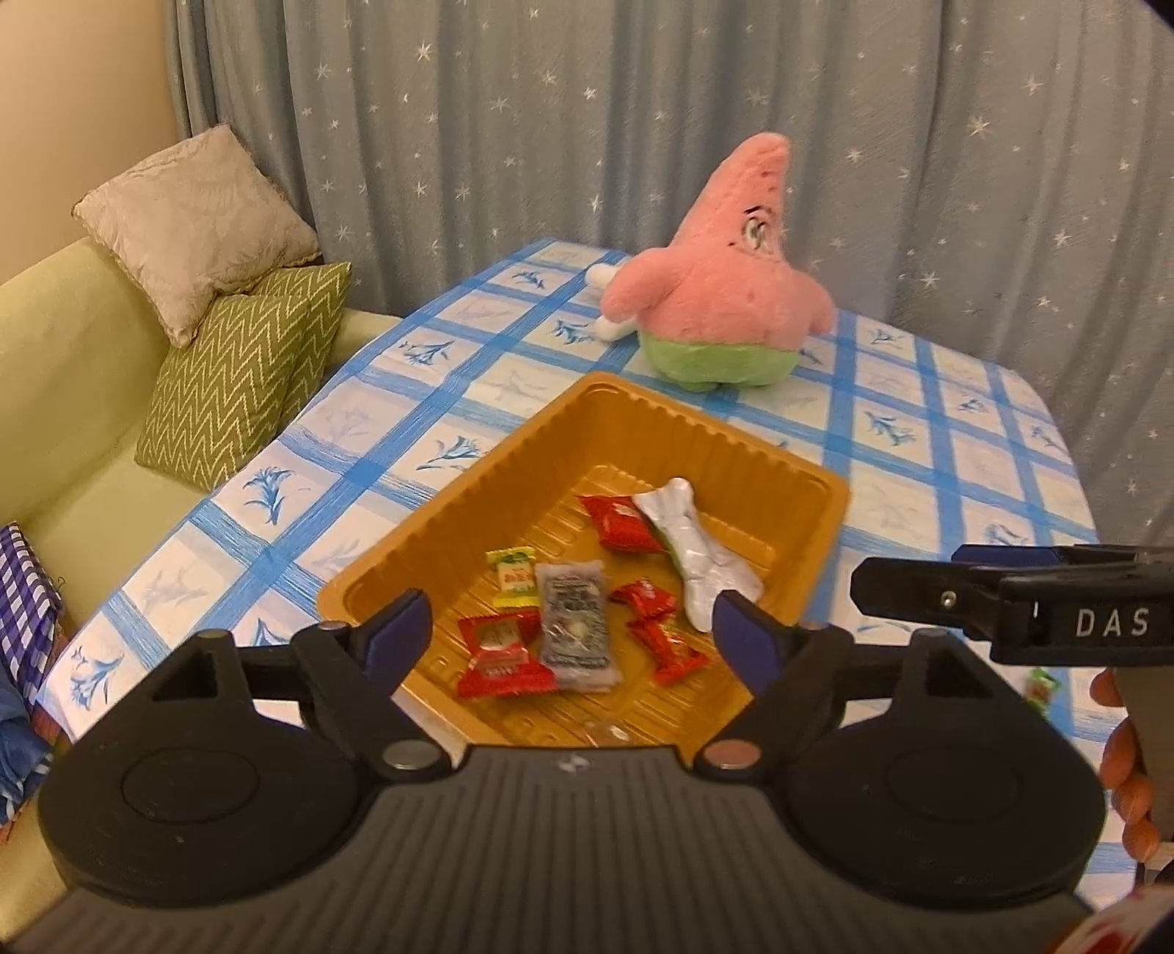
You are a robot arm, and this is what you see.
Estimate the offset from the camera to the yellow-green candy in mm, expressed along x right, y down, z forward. (-36, 71, 336)
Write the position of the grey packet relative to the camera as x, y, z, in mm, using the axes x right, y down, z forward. (3, 91, 303)
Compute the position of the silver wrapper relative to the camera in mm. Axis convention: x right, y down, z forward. (79, 56, 344)
